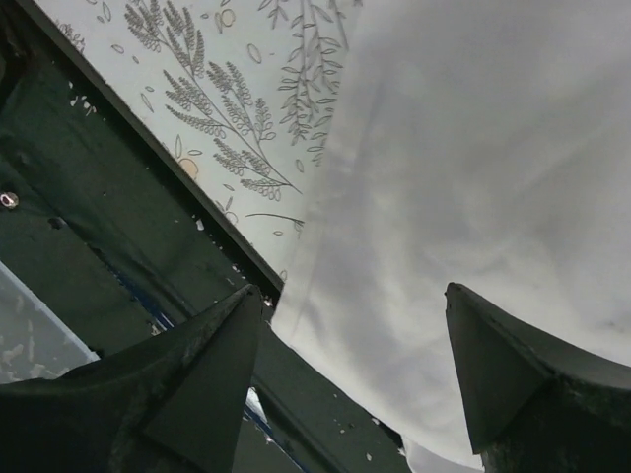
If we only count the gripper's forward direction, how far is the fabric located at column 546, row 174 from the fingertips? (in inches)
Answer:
1.4 inches
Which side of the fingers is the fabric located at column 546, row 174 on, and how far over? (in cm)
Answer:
7.0 centimeters right
